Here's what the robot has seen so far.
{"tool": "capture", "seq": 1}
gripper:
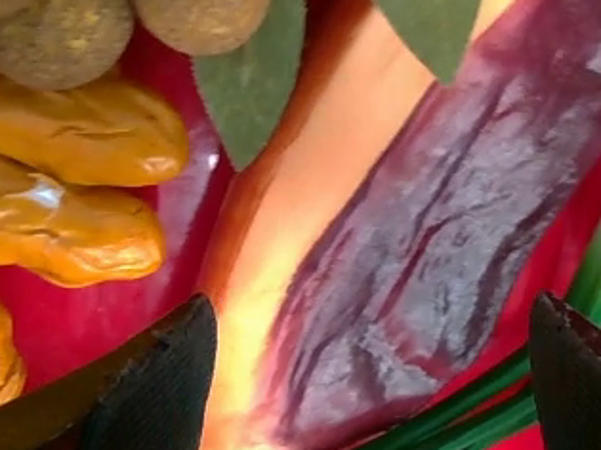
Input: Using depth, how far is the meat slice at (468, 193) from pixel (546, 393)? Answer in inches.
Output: Approximately 2.5 inches.
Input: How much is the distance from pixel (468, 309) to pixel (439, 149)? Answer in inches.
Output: Approximately 2.0 inches.
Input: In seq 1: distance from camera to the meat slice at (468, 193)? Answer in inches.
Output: Approximately 7.1 inches.
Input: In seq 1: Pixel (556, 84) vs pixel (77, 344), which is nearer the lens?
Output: Pixel (556, 84).
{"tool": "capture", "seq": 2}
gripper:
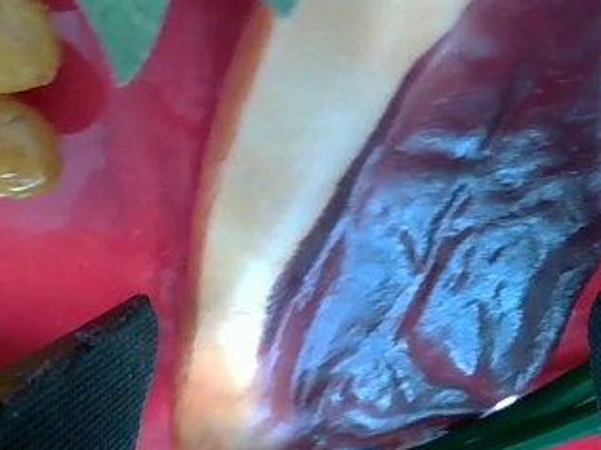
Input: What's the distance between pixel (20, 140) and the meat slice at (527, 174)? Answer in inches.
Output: Approximately 3.6 inches.
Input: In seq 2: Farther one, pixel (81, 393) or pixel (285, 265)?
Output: Pixel (285, 265).
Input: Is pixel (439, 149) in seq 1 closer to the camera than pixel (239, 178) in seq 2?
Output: No.
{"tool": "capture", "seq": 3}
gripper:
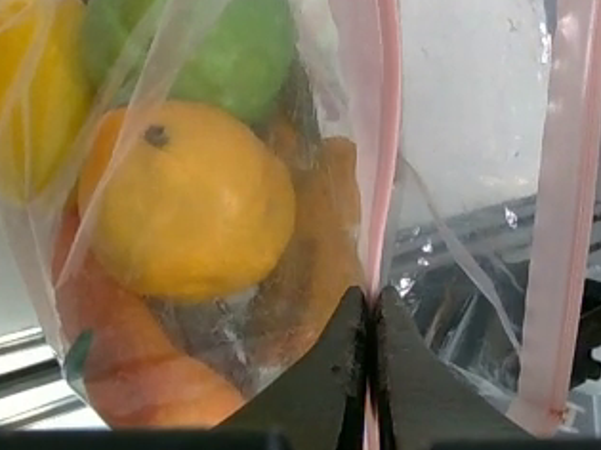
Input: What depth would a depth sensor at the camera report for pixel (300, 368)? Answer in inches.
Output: Approximately 4.1 inches.
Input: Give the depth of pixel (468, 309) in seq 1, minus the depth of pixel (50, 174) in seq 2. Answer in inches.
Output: 2.0 inches.
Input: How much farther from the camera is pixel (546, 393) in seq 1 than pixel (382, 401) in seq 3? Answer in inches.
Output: 1.5 inches.
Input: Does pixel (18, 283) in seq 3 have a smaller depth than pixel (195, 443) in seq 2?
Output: No.
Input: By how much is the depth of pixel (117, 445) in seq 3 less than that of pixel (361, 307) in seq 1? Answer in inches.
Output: 6.0 inches.
